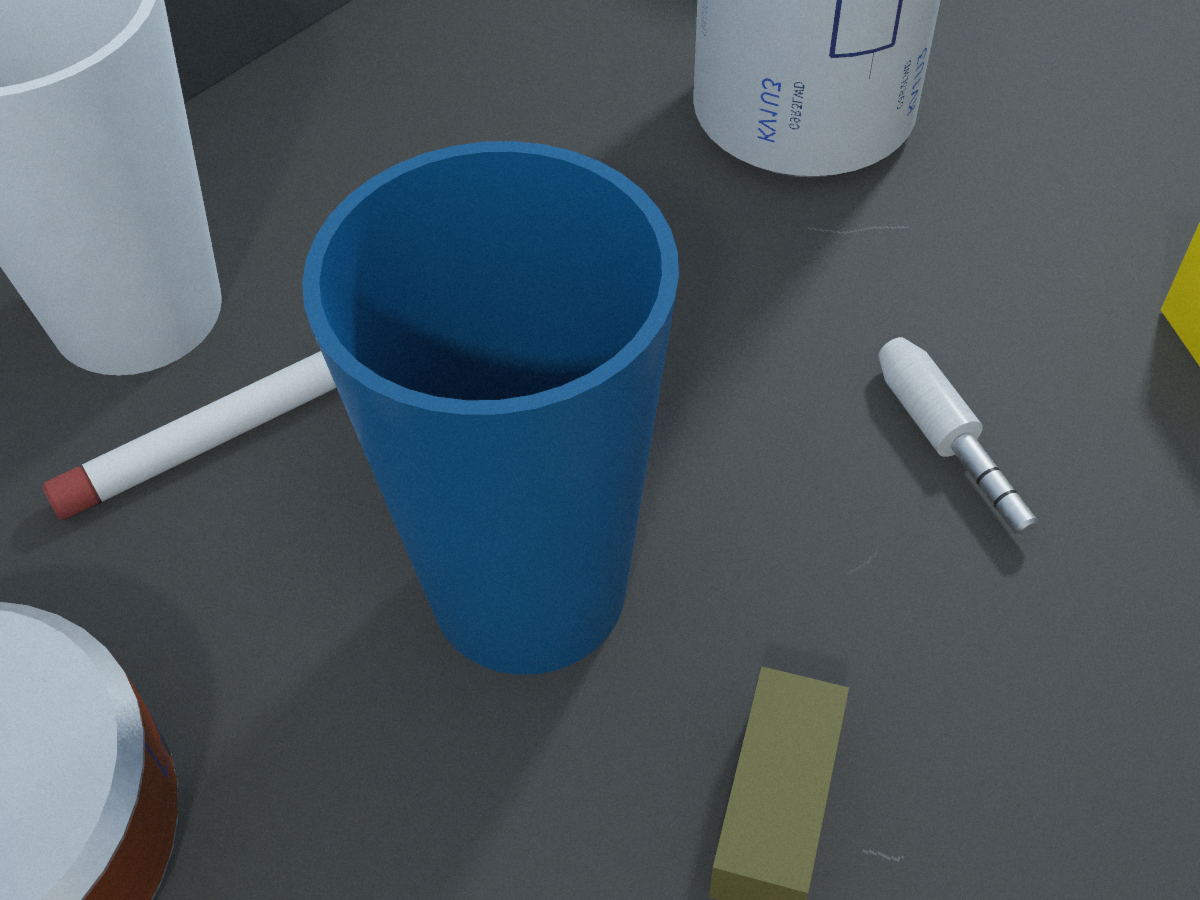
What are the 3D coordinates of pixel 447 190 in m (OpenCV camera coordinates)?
(-0.030, -0.050, 0.271)

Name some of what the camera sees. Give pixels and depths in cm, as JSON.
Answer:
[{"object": "block", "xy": [779, 789], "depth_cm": 28.7}, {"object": "pen", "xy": [188, 436], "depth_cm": 35.5}]

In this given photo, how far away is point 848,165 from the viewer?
41.1 cm

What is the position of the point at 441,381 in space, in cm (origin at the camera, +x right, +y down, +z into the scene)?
(-3.5, -1.5, 30.5)

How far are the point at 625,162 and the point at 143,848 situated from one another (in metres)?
0.244

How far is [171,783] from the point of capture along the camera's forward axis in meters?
0.299

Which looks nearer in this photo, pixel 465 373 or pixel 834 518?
pixel 465 373

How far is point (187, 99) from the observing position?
447mm

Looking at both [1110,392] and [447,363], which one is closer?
[447,363]

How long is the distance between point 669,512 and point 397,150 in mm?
158

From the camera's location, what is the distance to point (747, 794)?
0.286m

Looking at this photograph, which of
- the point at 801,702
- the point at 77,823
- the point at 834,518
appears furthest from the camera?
the point at 834,518

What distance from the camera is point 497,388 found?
0.314 metres

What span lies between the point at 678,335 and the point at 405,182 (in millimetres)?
134

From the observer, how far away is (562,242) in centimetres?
28.0

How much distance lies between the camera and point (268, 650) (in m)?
0.328

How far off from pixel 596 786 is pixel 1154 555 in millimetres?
147

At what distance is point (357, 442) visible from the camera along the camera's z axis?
0.365 m
